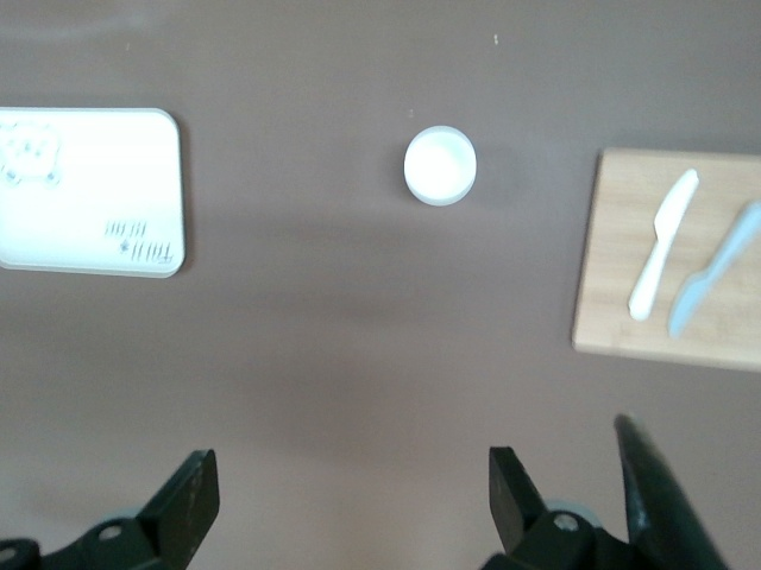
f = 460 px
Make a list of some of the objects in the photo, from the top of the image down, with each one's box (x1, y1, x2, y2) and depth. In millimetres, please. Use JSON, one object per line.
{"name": "white round cap", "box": [404, 126, 477, 205], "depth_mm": 525}
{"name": "wooden cutting board", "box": [573, 148, 761, 370], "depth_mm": 544}
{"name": "white plastic knife", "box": [629, 169, 699, 321], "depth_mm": 528}
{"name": "light blue plastic knife", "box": [668, 201, 761, 338], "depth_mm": 518}

